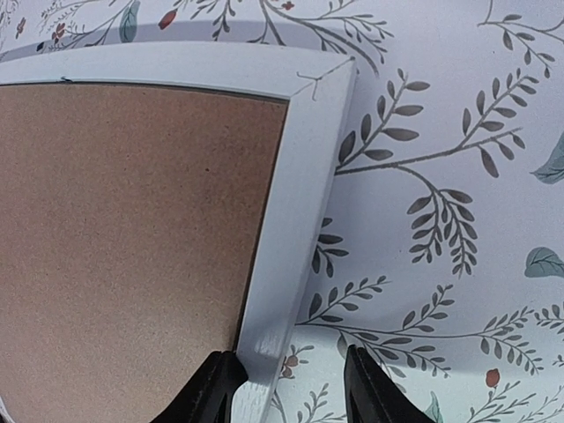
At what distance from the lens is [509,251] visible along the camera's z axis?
3.15 inches

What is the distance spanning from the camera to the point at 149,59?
0.09m

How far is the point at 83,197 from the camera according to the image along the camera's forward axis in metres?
0.11

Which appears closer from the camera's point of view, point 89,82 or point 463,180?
point 463,180

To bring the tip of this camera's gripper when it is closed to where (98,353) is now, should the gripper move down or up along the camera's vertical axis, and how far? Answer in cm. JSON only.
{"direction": "down", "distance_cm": 1.9}

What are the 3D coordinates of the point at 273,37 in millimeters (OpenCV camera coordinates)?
(-3, -60, 93)

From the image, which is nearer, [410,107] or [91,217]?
[410,107]

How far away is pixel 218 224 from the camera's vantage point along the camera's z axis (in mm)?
93

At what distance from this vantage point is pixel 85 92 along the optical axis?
0.10 metres

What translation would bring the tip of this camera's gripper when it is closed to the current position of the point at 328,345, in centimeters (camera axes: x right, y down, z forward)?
(1.5, -0.3, 0.7)

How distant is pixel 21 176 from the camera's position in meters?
0.12

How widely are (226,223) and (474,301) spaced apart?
0.287 feet

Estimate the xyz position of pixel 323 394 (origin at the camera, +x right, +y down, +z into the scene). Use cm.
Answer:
(1.6, 7.3, 10.3)

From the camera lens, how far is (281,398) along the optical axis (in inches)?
4.28

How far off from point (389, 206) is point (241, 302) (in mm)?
56

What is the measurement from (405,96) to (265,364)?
0.322 feet

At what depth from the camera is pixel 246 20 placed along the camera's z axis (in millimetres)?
94

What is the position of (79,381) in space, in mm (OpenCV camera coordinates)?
(-121, 102, 130)

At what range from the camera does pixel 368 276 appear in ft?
0.31

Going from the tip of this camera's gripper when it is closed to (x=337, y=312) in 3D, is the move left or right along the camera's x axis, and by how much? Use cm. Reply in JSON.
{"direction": "right", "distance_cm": 1.7}

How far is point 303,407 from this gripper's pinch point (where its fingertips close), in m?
0.03

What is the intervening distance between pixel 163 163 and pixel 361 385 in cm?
9.5

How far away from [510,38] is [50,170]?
19.9 centimetres

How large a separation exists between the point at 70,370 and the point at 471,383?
20.7 centimetres
